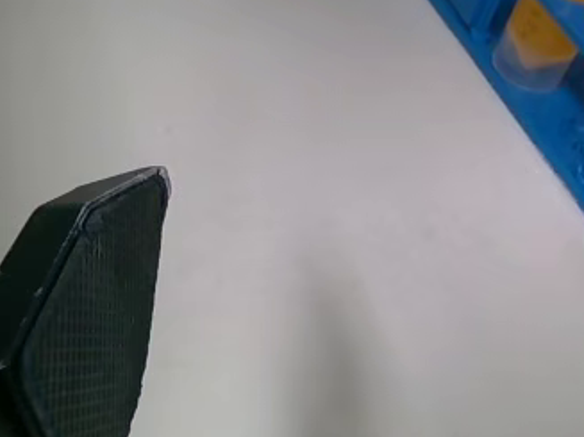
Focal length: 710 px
### How far back from the lens is the spot at 302,77?
24.9 centimeters

### Find the distance between the spot at 59,404 and the spot at 479,273.
16.3 centimeters

### Range to the spot at 16,191?
20.6 centimeters

### Need to know if the spot at 218,250 is further from the camera than the spot at 11,41.
No

### Relative to the camera, is the spot at 59,404 farther off than the spot at 527,332?
No

